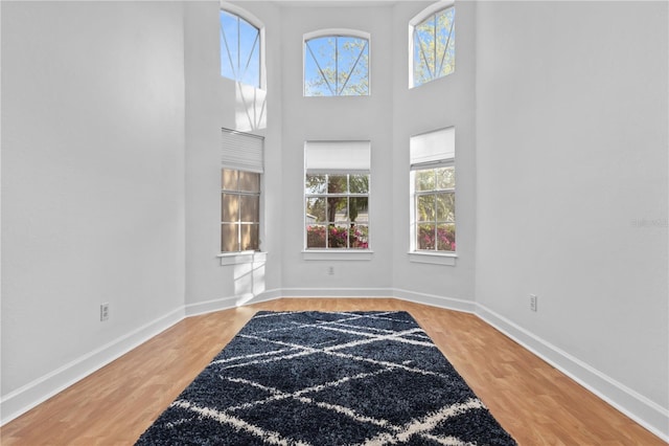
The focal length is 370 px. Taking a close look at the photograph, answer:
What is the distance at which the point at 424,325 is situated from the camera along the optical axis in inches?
146

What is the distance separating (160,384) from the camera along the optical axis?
235 centimetres

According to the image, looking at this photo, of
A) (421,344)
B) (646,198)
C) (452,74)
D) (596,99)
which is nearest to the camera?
(646,198)

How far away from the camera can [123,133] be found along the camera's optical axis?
3.02m

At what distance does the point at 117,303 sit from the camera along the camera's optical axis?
292cm

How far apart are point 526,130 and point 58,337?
3771 mm

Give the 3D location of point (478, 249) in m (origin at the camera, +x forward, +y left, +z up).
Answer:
(4.20, -1.65, -0.31)

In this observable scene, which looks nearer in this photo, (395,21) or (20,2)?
(20,2)

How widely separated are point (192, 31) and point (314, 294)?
3.58 metres

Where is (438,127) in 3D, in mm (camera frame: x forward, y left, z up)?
(4562, -1297, 1193)

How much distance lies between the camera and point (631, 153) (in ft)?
6.49

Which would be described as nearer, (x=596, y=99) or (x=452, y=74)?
(x=596, y=99)

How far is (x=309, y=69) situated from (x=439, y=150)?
2.24 metres

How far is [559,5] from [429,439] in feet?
9.70

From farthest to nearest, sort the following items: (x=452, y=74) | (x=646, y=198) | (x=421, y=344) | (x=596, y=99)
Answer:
(x=452, y=74)
(x=421, y=344)
(x=596, y=99)
(x=646, y=198)

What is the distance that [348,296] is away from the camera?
5.13 metres

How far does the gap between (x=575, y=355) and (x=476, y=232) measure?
1967 mm

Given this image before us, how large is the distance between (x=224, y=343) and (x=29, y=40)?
8.09 ft

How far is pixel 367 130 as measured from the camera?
5.12 m

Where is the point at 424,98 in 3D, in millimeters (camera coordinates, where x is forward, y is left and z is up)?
(4707, -1164, 1594)

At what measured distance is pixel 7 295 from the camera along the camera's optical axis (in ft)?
6.37

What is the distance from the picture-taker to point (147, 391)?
2258 mm

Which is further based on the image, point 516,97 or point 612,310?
point 516,97
